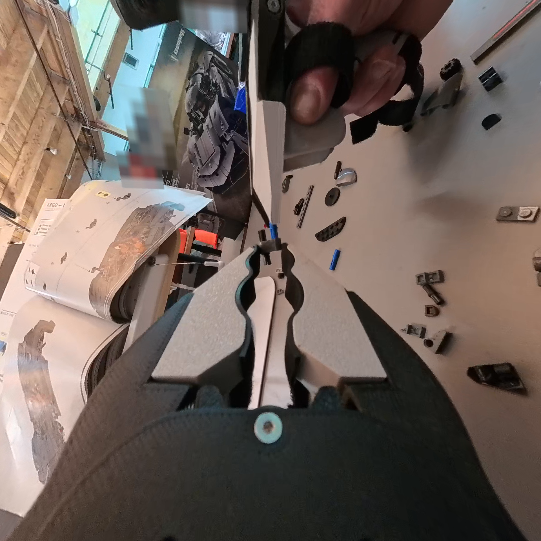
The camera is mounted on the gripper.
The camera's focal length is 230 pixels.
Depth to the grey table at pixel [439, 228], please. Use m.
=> Approximately 0.170m.
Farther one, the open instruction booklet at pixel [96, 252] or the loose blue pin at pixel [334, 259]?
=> The open instruction booklet.
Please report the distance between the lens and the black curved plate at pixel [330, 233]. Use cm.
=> Approximately 26.7cm.
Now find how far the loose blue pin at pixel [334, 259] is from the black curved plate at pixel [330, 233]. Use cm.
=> Approximately 3.5cm.
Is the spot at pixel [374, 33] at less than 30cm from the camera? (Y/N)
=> Y.
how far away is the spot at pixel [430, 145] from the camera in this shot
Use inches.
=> Approximately 7.5in.
